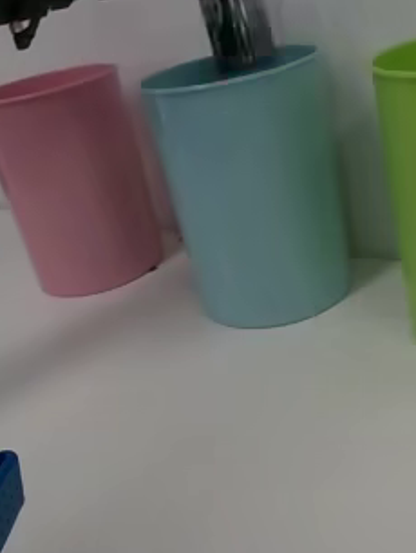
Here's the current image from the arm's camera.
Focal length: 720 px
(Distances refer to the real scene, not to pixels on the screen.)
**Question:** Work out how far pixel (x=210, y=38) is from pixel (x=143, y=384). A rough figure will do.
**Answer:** Close to 11 inches.

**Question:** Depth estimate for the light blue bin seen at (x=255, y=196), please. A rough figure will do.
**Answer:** The depth is 21 inches.

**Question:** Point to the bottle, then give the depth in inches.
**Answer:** I can't find the bottle in this picture.

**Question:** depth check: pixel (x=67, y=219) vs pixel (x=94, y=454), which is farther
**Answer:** Pixel (x=67, y=219) is the farther one.

